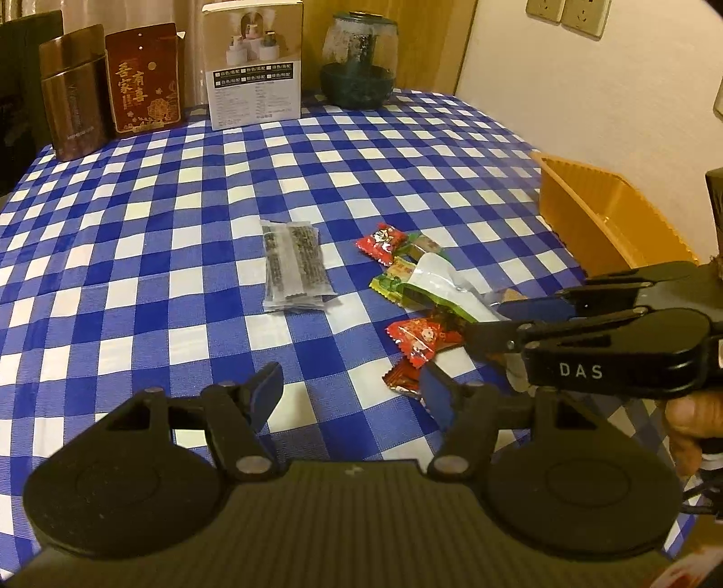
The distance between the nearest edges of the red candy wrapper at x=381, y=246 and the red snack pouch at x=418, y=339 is 61 millimeters.
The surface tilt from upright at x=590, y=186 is 16 deg.
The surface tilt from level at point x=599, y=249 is 67 deg.
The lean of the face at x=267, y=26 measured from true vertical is 1 deg.
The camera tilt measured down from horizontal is 49 deg.
